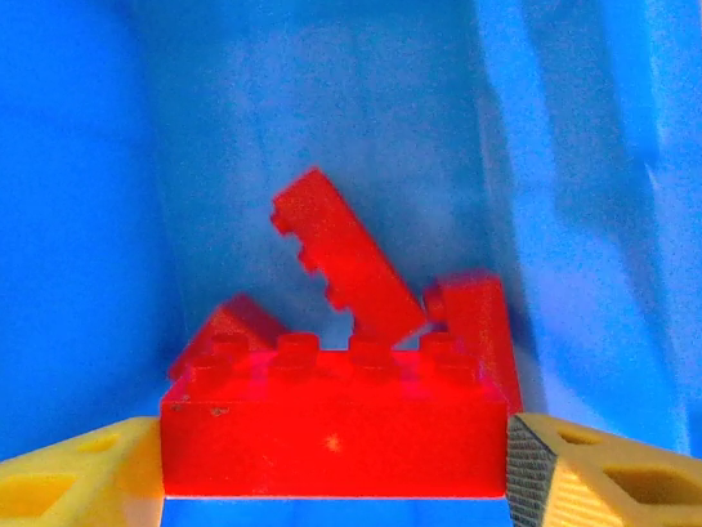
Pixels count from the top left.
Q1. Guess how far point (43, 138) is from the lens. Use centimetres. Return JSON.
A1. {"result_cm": 13.8}

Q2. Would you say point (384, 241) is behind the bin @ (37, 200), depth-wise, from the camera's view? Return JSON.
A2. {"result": true}

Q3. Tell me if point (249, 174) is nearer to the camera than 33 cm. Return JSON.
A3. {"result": true}

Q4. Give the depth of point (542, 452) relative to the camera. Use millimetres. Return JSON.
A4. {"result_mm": 79}

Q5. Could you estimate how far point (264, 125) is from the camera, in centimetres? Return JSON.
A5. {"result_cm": 19.7}

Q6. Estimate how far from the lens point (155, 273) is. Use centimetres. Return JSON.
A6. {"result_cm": 19.1}

